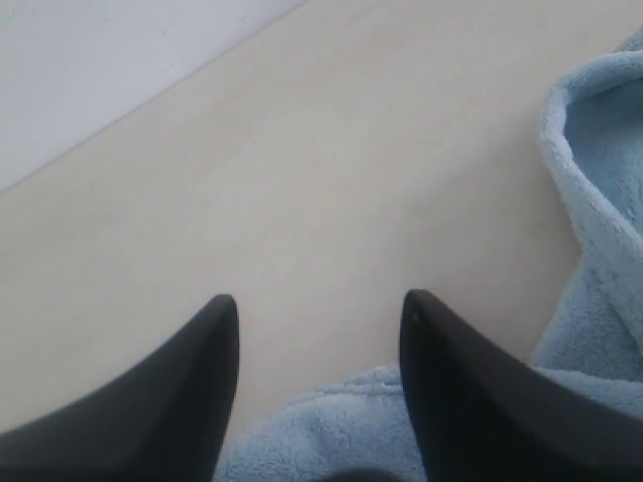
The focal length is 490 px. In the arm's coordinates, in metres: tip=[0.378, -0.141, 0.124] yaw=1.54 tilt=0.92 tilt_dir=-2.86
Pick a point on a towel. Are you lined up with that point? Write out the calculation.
Towel: at (584, 131)
Going straight down, the gripper lands at: (430, 419)
Error right in the image ≈ 0.096 m
Error up in the image ≈ 0.137 m
Image right, in the arm's axes = (cos(yaw), sin(yaw)) = (cos(1.54), sin(1.54)) = (0.031, 1.000)
Image up, in the arm's axes = (-sin(yaw), cos(yaw)) = (-1.000, 0.031)
Move = error right * image right + error up * image up = 0.096 * (0.031, 1.000) + 0.137 * (-1.000, 0.031) = (-0.134, 0.100) m
New position = tip + move = (0.378, -0.141) + (-0.134, 0.100) = (0.244, -0.041) m
Distance to move = sqrt((-0.134)^2 + 0.100^2) = 0.167 m
Lined up (within 0.02 m)? 0.167 >= 0.02, so no
